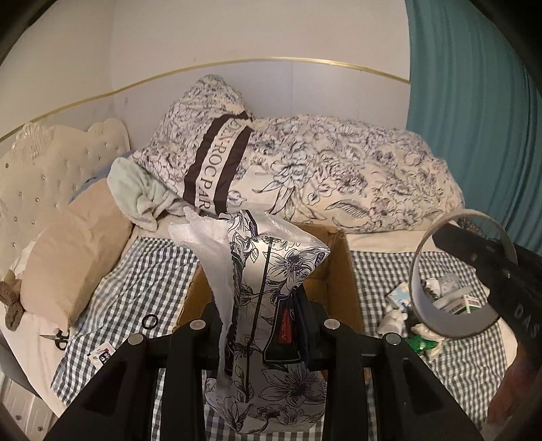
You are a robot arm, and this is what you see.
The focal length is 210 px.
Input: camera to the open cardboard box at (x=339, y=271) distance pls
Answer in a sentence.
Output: From where the picture was taken, the open cardboard box at (x=339, y=271) is about 0.353 metres away.
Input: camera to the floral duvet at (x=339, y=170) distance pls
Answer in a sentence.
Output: From where the picture was taken, the floral duvet at (x=339, y=170) is about 0.553 metres away.
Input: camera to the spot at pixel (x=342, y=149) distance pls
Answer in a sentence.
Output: From where the picture was taken, the spot at pixel (x=342, y=149) is about 0.653 metres away.
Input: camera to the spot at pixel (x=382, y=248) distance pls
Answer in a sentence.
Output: From where the picture was taken, the spot at pixel (x=382, y=248) is about 0.524 metres away.
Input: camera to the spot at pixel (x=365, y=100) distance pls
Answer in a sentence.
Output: From where the picture was taken, the spot at pixel (x=365, y=100) is about 0.922 metres away.
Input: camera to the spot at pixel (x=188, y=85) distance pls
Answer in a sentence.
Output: From where the picture was taken, the spot at pixel (x=188, y=85) is about 1.014 metres away.
